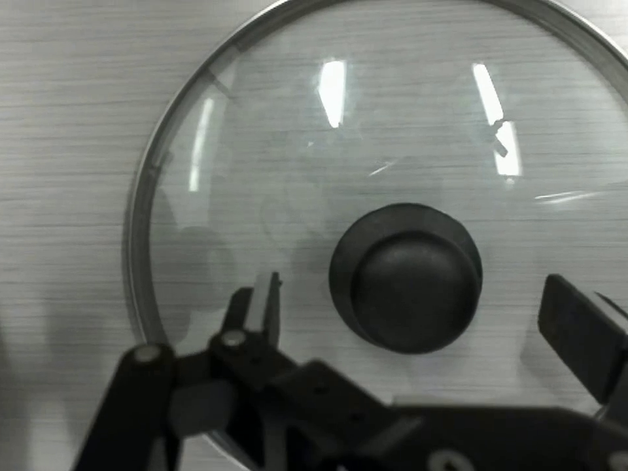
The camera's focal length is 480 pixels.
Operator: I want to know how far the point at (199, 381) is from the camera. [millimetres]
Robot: 111 millimetres
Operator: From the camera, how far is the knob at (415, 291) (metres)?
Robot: 0.171 metres
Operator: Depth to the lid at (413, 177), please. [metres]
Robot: 0.219 metres
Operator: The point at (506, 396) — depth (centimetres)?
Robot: 23.3 centimetres
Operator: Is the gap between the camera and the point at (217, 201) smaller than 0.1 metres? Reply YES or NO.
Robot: NO
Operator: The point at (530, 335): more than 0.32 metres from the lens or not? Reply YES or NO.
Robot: NO
